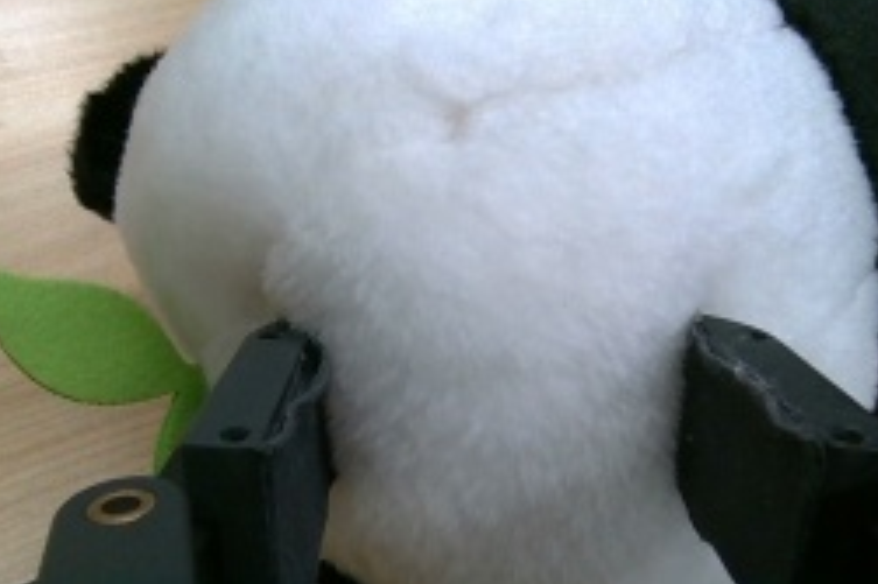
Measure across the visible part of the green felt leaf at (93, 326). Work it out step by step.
Real size ≈ 2.9 cm
Edges: (47, 390), (119, 291)
Size in the image = √((119 − 47)² + (390 − 291)²) = 122 px
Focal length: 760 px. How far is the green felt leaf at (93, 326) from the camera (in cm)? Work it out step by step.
Distance = focal length × real size ÷ size in the image = 760 × 2.9 ÷ 122 = 18.1 cm
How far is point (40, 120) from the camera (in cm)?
20.7
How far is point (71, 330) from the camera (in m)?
0.172
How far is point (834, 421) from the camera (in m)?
0.070
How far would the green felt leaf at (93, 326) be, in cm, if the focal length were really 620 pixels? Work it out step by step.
Distance = focal length × real size ÷ size in the image = 620 × 2.9 ÷ 122 = 14.7 cm
